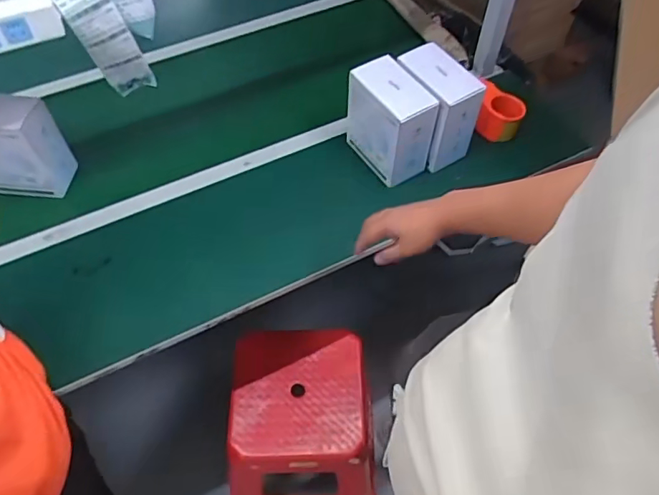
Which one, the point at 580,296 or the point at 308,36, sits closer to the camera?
the point at 580,296

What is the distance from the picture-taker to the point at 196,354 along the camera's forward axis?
138.3 centimetres

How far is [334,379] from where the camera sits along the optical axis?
1.19m

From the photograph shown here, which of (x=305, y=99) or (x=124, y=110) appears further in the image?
(x=305, y=99)

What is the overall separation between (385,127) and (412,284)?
0.60 meters

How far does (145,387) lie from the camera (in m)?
1.36

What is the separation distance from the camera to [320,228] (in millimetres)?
1157

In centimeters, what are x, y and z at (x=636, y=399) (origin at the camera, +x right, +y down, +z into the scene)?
(14.8, 7.3, 25.6)

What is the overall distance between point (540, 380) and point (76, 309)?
3.062 ft

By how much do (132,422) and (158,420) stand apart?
0.07m

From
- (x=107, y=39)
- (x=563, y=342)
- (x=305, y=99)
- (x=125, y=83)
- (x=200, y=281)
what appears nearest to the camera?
(x=563, y=342)

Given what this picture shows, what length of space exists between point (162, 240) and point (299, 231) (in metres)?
0.28

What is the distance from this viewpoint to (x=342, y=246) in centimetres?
116.5

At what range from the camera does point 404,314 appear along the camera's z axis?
5.060ft

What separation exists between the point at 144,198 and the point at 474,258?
972 mm

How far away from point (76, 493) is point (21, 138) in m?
0.84

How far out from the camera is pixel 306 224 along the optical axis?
1153 mm

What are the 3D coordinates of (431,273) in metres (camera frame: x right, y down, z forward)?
(0.293, 0.074, 1.521)

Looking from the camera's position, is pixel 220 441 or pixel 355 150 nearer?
pixel 355 150

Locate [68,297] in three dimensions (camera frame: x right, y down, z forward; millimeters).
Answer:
(-505, 97, 1016)

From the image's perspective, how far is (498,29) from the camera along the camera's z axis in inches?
47.80

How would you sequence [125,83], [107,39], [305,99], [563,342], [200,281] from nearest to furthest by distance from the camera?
[563,342] < [107,39] < [125,83] < [200,281] < [305,99]

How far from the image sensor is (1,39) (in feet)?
2.42
